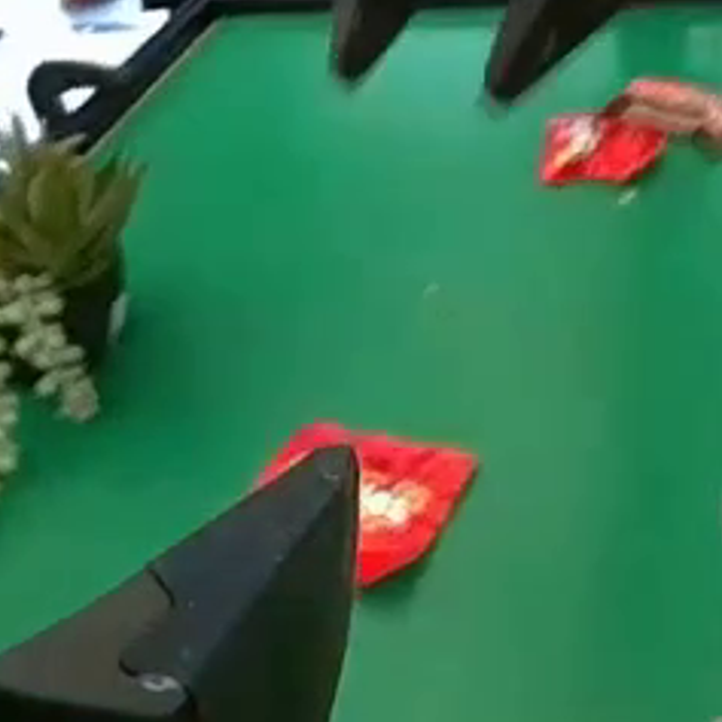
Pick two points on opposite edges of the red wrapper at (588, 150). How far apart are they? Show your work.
Physical span ~ 6.5 cm
Edge pixels: (546, 150), (662, 150)
Span in pixels = 662 - 546 = 116 px
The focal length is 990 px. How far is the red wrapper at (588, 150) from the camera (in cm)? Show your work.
Depth = focal length * physical span / span in pixels = 990 * 6.5 / 116 = 55.5 cm
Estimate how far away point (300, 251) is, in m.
0.55
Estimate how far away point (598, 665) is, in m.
0.34
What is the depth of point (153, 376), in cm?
48.8
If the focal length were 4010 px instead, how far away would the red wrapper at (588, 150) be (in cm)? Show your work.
Depth = focal length * physical span / span in pixels = 4010 * 6.5 / 116 = 224.7 cm
